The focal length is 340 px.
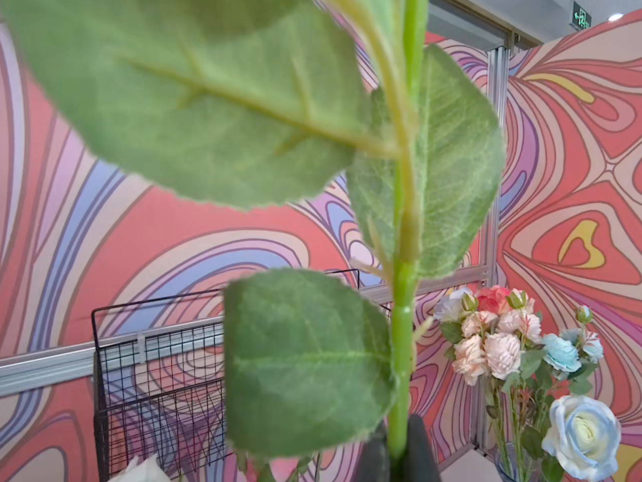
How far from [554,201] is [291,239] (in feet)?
1.85

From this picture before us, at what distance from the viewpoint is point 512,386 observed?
0.51 metres

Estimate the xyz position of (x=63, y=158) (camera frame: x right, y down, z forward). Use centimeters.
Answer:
(-29.0, -9.0, 46.7)

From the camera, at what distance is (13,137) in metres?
0.45

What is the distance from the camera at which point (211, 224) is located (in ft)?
1.79

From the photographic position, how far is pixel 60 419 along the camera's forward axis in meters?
0.48

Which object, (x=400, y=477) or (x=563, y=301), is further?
(x=563, y=301)

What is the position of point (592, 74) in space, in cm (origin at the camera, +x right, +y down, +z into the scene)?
(53.3, -30.8, 57.7)

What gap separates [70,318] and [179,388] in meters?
0.16

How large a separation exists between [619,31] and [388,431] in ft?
2.65

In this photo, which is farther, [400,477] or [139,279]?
[139,279]

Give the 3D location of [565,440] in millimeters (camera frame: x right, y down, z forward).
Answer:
(270, 208, 325)

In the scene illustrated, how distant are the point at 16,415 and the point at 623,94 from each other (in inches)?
39.49

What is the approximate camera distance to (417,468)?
0.223 feet

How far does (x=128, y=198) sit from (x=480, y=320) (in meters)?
0.56

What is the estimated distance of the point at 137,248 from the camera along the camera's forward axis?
1.661ft

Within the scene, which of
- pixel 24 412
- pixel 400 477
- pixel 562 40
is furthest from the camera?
pixel 562 40

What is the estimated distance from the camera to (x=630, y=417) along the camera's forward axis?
1.803 ft

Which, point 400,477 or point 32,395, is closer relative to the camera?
point 400,477

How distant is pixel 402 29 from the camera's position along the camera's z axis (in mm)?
59

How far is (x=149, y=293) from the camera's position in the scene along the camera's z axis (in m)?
0.52

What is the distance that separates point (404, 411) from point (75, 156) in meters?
0.51

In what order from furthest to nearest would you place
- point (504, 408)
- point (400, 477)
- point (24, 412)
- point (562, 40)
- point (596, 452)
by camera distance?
1. point (562, 40)
2. point (504, 408)
3. point (24, 412)
4. point (596, 452)
5. point (400, 477)
